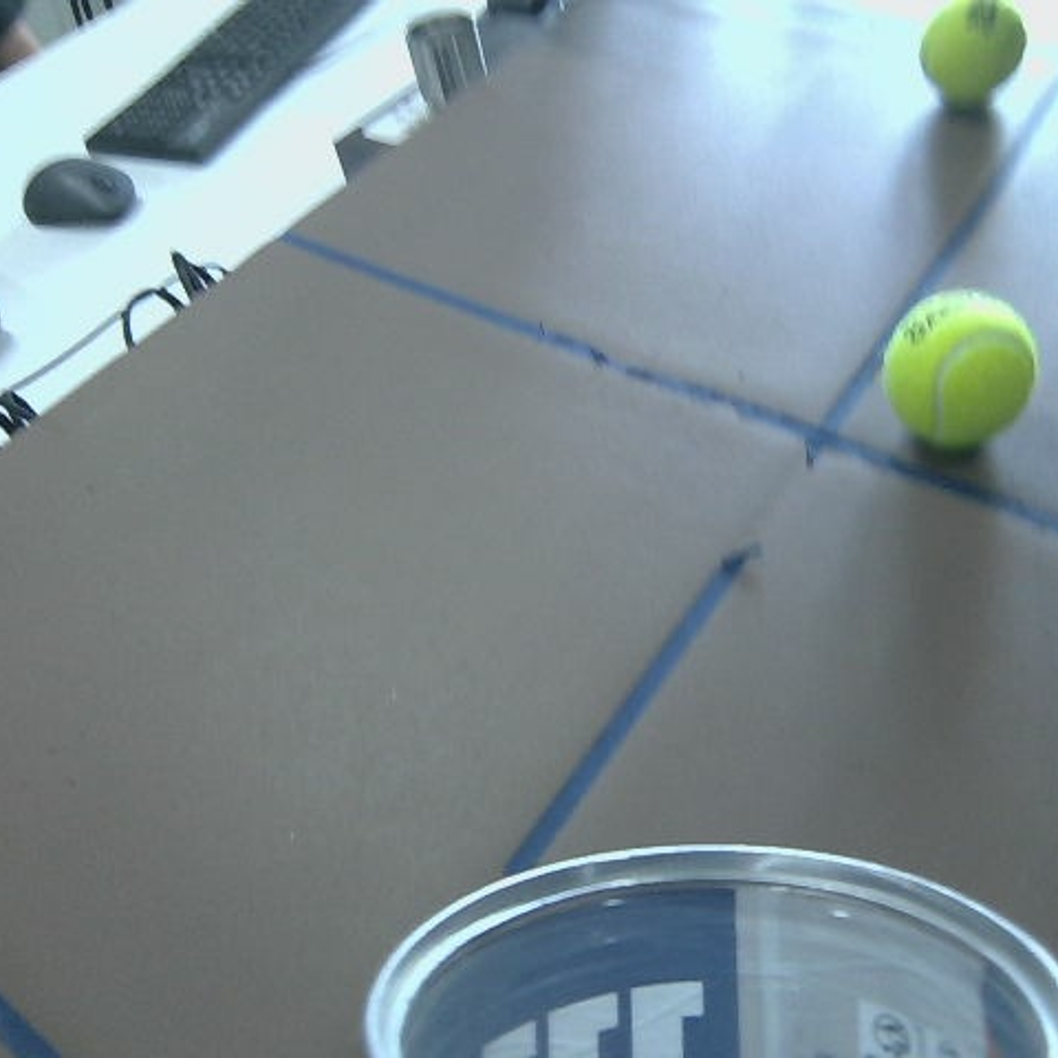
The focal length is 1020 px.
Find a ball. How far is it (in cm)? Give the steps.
Pixel: (962, 353)
Edges: (905, 421), (1015, 310)
Size in the image = √((1015 - 905)² + (421 - 310)²) = 156 px
Physical size ≈ 6.9 cm
Depth = focal length × physical size / size in the image = 1020 × 6.9 / 156 = 45.1 cm
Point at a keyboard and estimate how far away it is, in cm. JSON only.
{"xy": [232, 71], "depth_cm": 105.8}
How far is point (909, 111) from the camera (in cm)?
71.0
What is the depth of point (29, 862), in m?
0.407
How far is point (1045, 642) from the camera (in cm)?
42.5
